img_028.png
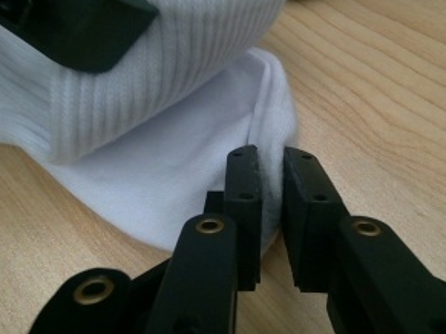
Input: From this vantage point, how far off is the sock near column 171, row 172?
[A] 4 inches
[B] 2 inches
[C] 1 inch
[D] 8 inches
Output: A
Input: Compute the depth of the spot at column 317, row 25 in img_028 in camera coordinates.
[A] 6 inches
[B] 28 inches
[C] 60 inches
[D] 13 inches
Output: A
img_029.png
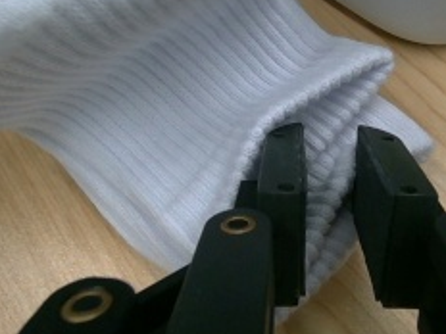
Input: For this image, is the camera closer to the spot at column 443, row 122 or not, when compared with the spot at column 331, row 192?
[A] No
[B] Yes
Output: A
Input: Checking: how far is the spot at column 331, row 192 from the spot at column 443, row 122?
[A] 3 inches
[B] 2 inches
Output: B
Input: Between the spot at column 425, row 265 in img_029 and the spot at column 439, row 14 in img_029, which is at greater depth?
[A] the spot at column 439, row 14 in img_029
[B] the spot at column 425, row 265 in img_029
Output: A
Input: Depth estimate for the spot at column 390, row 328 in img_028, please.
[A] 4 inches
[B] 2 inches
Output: B
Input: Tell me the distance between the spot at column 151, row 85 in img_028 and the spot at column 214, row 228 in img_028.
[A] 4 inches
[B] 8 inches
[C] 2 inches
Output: C
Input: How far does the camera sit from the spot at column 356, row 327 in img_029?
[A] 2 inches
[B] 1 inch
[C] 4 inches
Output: C
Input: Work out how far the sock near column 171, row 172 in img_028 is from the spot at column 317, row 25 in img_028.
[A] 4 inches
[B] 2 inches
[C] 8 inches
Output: A
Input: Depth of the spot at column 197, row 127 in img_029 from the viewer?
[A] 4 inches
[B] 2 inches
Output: A
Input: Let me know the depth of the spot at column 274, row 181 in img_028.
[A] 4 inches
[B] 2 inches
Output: A
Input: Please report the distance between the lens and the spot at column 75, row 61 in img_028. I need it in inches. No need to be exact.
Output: 3 inches
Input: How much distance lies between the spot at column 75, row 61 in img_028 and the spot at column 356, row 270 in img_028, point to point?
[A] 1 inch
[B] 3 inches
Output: B
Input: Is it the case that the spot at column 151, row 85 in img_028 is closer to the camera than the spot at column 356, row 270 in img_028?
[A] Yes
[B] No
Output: B
